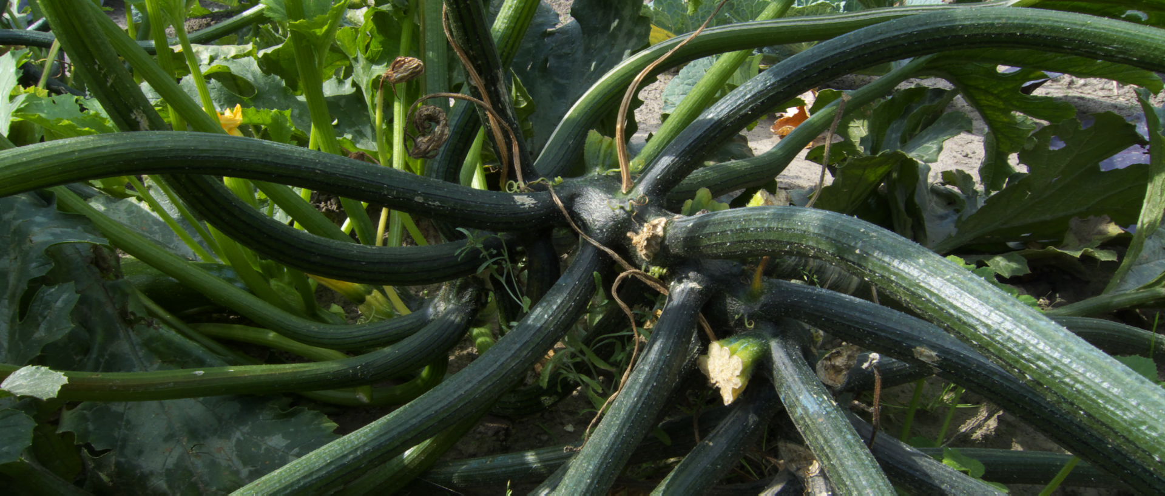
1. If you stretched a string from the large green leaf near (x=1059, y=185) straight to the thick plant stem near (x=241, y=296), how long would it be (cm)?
60.6 cm
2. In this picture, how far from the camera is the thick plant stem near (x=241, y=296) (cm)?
69.0 cm
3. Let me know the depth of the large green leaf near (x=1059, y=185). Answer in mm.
804 mm
